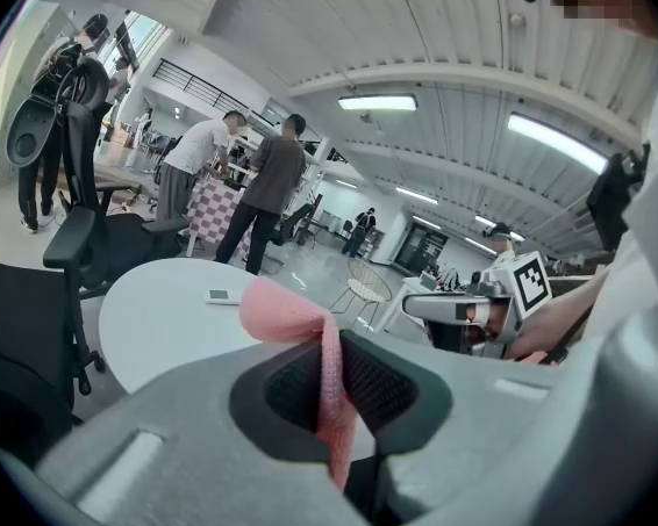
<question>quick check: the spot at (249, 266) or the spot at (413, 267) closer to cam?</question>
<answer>The spot at (249, 266)</answer>
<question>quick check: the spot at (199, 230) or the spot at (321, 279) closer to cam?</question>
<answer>The spot at (199, 230)</answer>
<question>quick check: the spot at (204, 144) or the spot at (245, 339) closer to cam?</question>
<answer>The spot at (245, 339)</answer>
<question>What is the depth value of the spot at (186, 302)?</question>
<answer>Around 0.35 m</answer>
